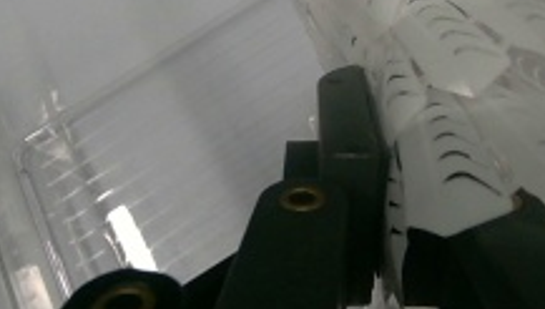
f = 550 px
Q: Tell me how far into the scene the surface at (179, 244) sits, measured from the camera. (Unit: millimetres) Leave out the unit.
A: 229
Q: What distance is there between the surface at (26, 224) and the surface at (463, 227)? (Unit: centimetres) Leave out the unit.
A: 22.6
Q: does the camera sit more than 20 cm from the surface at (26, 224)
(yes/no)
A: yes
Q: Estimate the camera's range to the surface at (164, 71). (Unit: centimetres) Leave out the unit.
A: 26.2
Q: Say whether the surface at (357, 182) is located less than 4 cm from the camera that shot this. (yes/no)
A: no
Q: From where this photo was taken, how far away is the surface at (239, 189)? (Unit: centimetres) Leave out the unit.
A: 23.1
